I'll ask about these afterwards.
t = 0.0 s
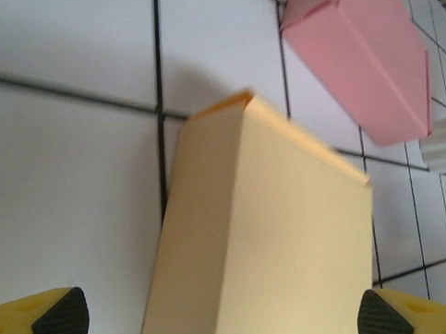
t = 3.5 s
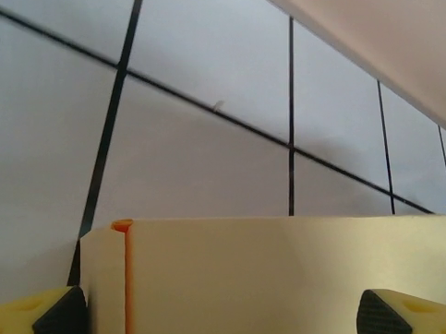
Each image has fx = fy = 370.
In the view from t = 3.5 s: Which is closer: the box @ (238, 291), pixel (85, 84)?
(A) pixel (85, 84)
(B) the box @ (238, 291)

(B) the box @ (238, 291)

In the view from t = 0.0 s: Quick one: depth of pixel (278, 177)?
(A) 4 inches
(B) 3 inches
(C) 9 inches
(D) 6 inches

(D) 6 inches

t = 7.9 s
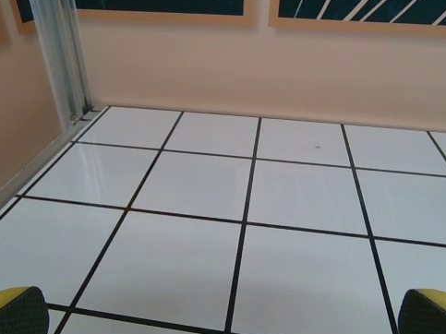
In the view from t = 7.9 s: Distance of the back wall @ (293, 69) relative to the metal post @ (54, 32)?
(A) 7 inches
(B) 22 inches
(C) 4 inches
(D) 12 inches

(D) 12 inches

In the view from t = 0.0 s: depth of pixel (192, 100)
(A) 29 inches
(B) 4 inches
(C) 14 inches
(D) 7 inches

(D) 7 inches

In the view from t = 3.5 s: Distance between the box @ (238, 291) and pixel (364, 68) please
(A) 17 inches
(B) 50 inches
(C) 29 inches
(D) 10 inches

(D) 10 inches

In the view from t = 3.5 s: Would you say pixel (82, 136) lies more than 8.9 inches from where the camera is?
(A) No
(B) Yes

(A) No

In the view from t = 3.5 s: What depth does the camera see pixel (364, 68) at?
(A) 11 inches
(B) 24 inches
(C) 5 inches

(A) 11 inches

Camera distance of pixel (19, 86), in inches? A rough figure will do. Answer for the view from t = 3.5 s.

5 inches.

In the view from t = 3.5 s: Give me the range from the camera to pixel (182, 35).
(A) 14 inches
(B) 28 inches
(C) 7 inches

(C) 7 inches

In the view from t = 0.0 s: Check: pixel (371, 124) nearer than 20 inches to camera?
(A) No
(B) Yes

(B) Yes

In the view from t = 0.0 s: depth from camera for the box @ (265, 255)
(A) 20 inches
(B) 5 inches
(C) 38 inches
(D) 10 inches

(B) 5 inches

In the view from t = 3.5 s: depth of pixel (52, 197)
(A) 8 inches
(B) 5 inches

(B) 5 inches

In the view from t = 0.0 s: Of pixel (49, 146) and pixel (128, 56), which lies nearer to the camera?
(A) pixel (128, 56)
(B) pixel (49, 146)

(B) pixel (49, 146)

